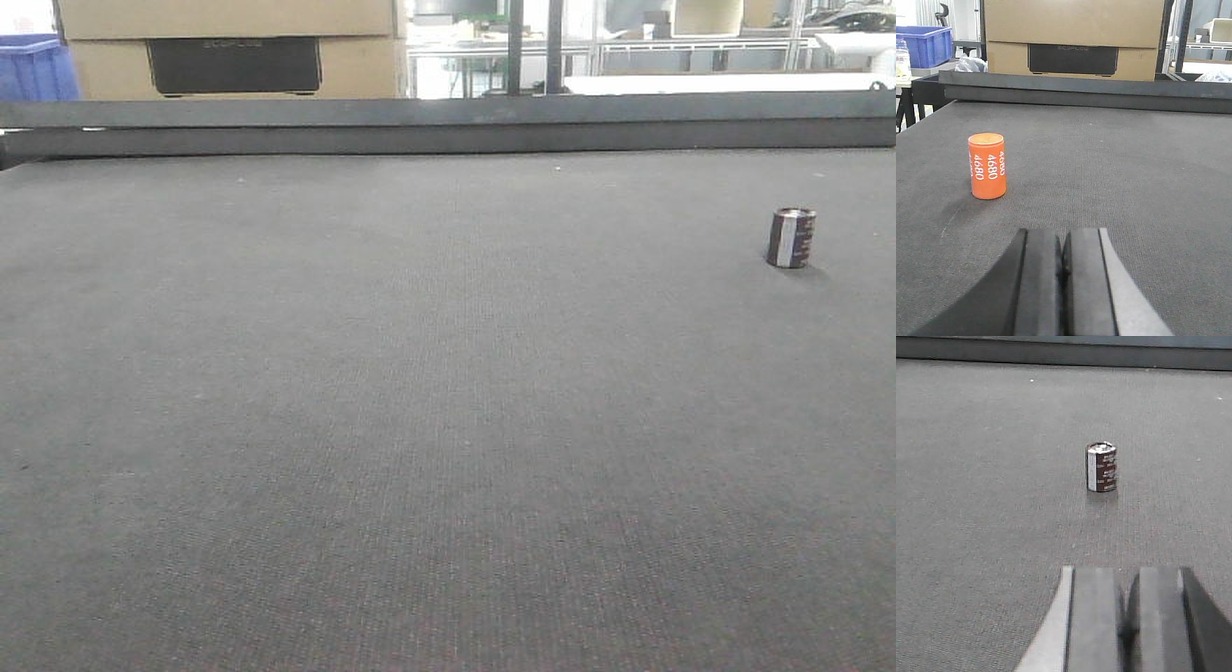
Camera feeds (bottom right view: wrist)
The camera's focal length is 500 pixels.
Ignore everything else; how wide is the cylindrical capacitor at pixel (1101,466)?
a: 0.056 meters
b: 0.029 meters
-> b
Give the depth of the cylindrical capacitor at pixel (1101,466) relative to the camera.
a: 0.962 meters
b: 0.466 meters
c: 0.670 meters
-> b
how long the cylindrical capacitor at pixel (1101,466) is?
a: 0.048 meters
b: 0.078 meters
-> a
